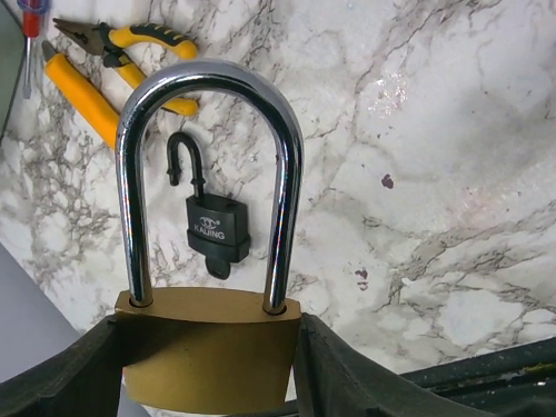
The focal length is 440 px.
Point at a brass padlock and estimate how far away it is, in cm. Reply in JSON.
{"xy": [212, 350], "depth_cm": 13.5}
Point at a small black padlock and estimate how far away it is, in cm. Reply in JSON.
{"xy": [217, 219], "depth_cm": 35.8}
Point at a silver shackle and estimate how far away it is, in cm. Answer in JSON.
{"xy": [212, 75], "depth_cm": 9.2}
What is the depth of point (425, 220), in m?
0.277
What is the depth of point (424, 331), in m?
0.325
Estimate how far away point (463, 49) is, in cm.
21.7
